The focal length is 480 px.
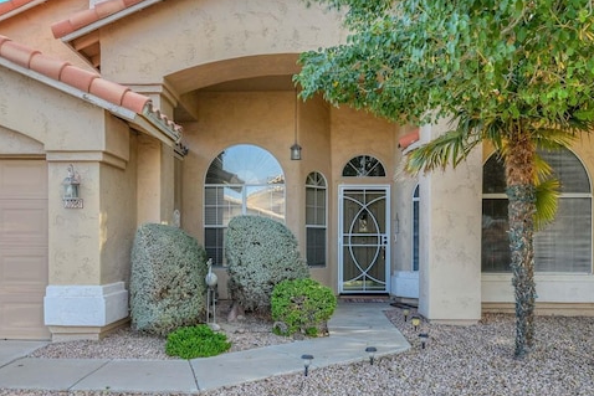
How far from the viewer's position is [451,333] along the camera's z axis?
25.9ft

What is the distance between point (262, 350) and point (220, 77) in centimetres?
564

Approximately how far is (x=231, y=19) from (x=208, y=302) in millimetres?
5226

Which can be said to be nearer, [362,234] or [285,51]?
[285,51]

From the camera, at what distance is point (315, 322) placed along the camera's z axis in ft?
24.9

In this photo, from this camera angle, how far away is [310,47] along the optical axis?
9.17 meters

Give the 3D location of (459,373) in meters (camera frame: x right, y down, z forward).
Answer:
(2.00, 2.17, 5.93)

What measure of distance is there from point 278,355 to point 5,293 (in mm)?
4423

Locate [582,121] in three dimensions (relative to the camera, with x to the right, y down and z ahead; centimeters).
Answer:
(390, -105, 661)

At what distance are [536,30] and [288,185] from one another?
24.7 feet

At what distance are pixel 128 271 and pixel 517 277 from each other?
610cm

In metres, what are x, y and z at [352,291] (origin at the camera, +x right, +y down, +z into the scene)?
(1.39, 2.34, 12.10)

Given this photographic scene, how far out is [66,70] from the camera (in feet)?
23.2

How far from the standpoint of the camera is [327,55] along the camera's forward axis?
272 inches

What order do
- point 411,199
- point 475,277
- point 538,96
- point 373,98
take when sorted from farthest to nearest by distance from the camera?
point 411,199
point 475,277
point 373,98
point 538,96

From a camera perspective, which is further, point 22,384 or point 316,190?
point 316,190

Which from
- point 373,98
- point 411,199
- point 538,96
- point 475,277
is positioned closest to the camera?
point 538,96

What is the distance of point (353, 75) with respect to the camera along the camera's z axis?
265 inches

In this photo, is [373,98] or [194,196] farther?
[194,196]

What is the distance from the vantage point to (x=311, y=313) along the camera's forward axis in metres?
7.55

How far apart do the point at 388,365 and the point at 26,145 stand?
6.23 m

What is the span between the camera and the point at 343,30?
915 cm

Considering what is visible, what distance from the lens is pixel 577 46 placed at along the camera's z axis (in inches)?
166
